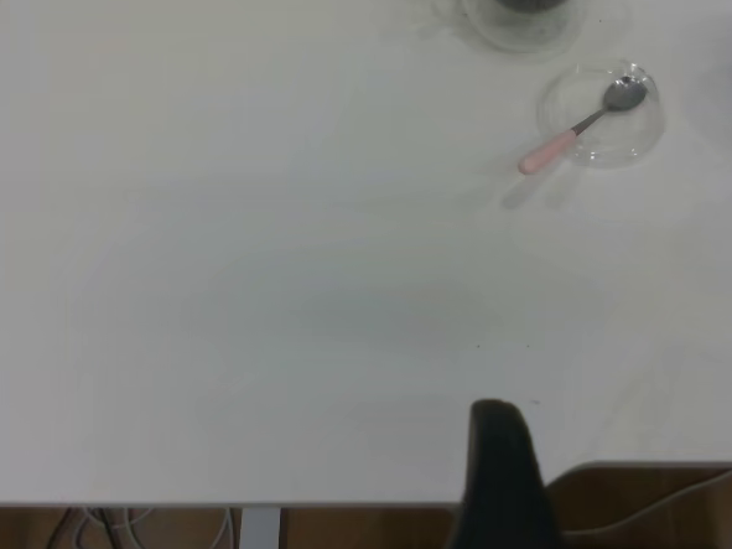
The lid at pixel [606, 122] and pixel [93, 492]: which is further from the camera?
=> The lid at pixel [606, 122], by depth.
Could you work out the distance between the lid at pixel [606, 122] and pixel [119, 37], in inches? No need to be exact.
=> They're about 15 in apart.
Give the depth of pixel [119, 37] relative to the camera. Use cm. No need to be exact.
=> Its depth is about 61 cm.
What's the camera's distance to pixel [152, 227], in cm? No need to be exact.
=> Depth: 54 cm.
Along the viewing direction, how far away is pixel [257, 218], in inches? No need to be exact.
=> Somewhere near 21 in.
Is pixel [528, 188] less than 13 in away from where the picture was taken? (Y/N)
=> N
